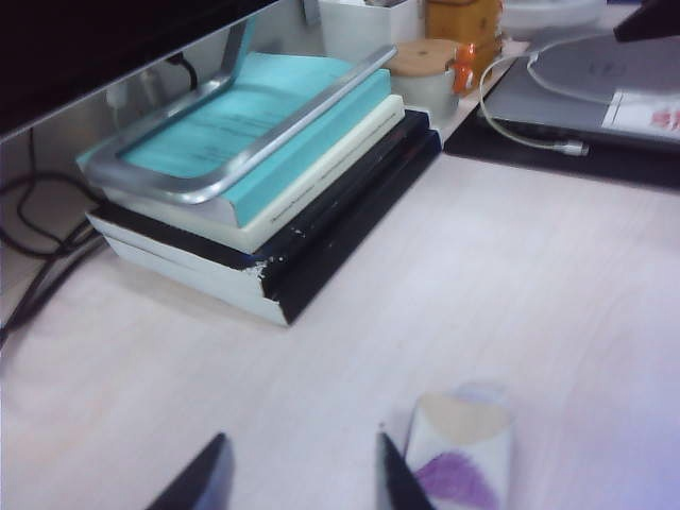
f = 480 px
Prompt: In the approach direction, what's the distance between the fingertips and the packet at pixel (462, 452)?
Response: approximately 10.5 centimetres

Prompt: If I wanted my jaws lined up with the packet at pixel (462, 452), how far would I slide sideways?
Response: right by 6.7 centimetres

